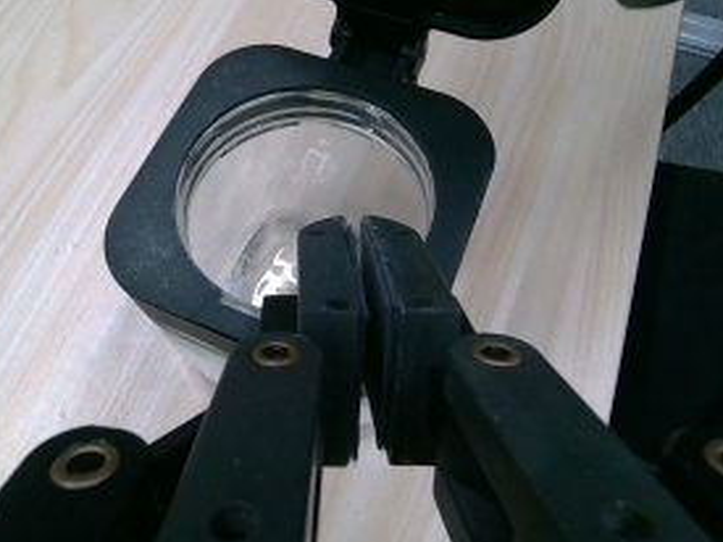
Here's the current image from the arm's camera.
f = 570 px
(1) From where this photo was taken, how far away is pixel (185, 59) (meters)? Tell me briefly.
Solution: In camera coordinates, pixel (185, 59) has a depth of 0.244 meters.
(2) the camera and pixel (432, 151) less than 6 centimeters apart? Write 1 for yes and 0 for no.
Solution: 0
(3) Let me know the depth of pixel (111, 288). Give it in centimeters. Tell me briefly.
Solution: From where the picture was taken, pixel (111, 288) is about 19.9 centimeters away.
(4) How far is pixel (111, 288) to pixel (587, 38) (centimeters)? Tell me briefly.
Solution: As the crow flies, pixel (111, 288) to pixel (587, 38) is 22.6 centimeters.
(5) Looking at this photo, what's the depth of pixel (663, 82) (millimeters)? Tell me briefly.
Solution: Relative to the camera, pixel (663, 82) sits at a depth of 250 millimeters.
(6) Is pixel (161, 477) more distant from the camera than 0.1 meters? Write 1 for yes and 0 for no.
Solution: 0
